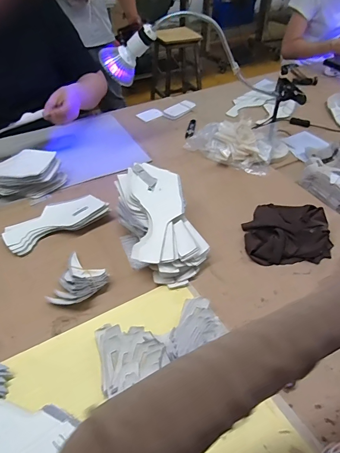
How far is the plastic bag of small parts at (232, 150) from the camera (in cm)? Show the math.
Edge pixels: (185, 141), (269, 168)
Physical span ≈ 23.0 cm
Span in the image = √((269 - 185)² + (168 - 141)²) = 88 px
Focal length ≈ 340 px
Depth = focal length · physical span / span in the image = 340 · 23.0 / 88 = 88.9 cm
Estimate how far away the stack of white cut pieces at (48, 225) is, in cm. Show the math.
Edge pixels: (5, 245), (101, 200)
Physical span ≈ 21.0 cm
Span in the image = √((101 - 5)² + (245 - 200)²) = 106 px
Depth = focal length · physical span / span in the image = 340 · 21.0 / 106 = 67.4 cm
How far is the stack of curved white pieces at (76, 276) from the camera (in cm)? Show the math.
Edge pixels: (76, 254), (48, 302)
Physical span ≈ 9.4 cm
Span in the image = √((76 - 48)² + (302 - 254)²) = 56 px
Depth = focal length · physical span / span in the image = 340 · 9.4 / 56 = 57.1 cm
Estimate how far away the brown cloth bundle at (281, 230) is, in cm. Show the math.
Edge pixels: (244, 234), (329, 234)
Physical span ≈ 16.5 cm
Span in the image = 329 - 244 = 85 px
Depth = focal length · physical span / span in the image = 340 · 16.5 / 85 = 66.0 cm
